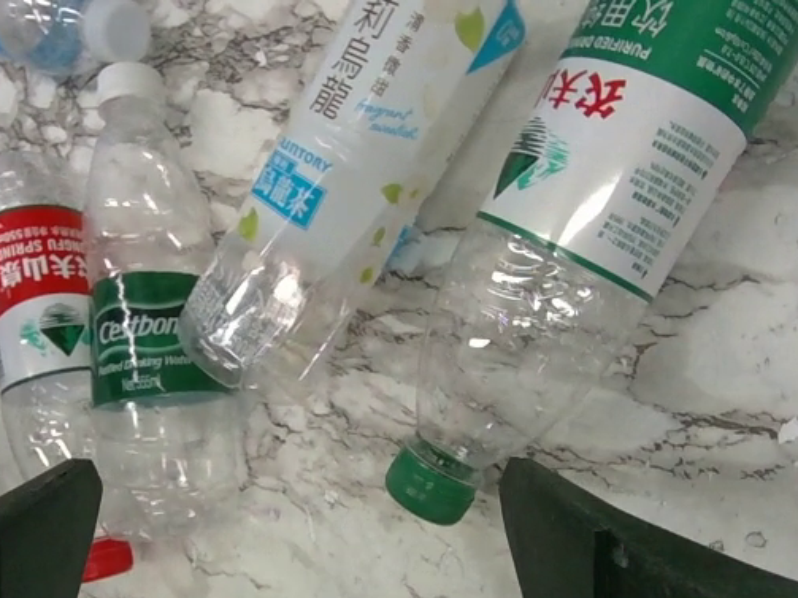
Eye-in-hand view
Input: How far must the arm move sideways so the gripper is aligned with the red cap (m)? Return JSON. Count right as positive.
Output: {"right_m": -0.100}
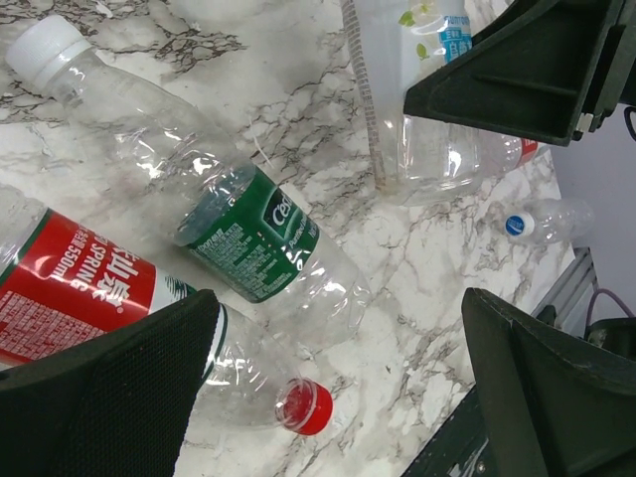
Input: How far must the arm move sideways so the gripper is aligned with the red cap (m)? Return JSON. Use signs: + is right.
Output: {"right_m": -0.024}
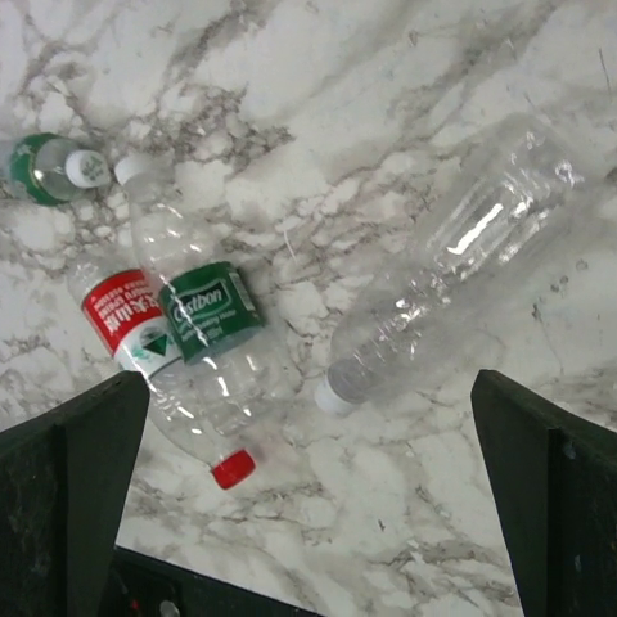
Input: How far must the arm move sideways so the gripper is aligned with the label at column 208, row 307 (m)? Return JSON. Count right as positive.
Output: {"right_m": -0.077}
